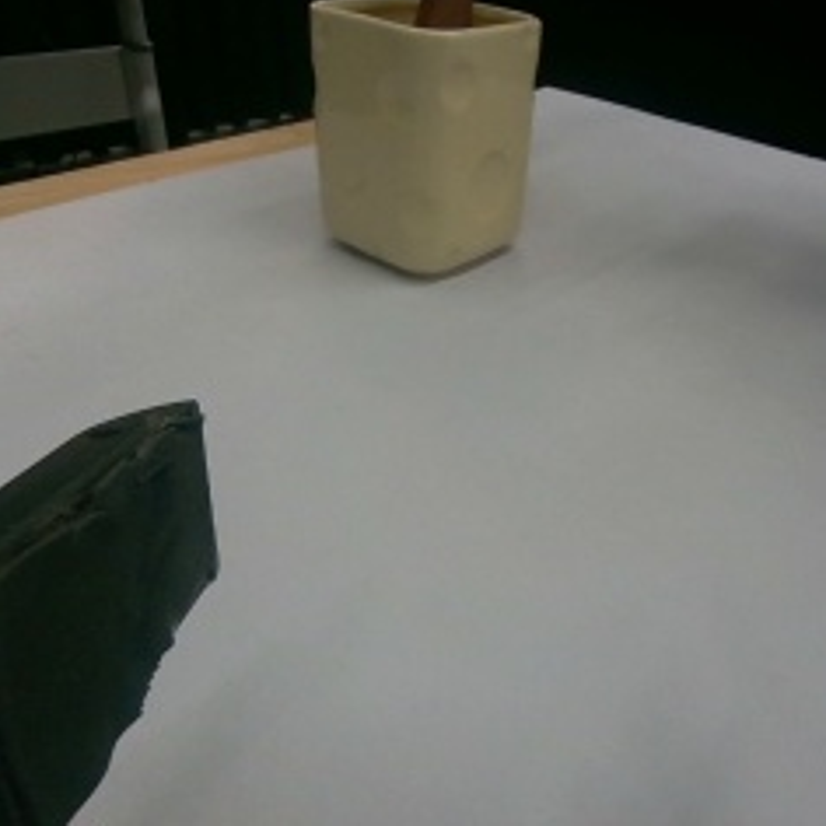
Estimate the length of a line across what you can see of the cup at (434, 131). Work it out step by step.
Real size ≈ 9.9 cm
Edge pixels: (316, 131), (530, 131)
Size in pixels = 530 − 316 = 214 px
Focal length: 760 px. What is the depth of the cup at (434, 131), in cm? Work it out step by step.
Depth = focal length × real size / size in pixels = 760 × 9.9 / 214 = 35.2 cm
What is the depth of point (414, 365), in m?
0.304
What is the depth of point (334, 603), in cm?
20.5
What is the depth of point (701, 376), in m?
0.316
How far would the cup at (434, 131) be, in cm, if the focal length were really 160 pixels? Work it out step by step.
Depth = focal length × real size / size in pixels = 160 × 9.9 / 214 = 7.4 cm
